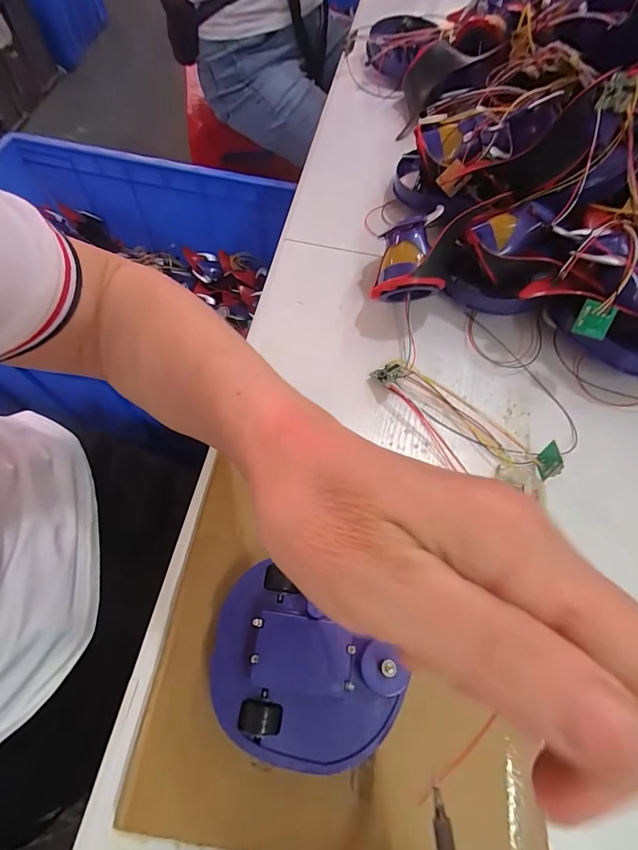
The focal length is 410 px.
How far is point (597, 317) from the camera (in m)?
0.30
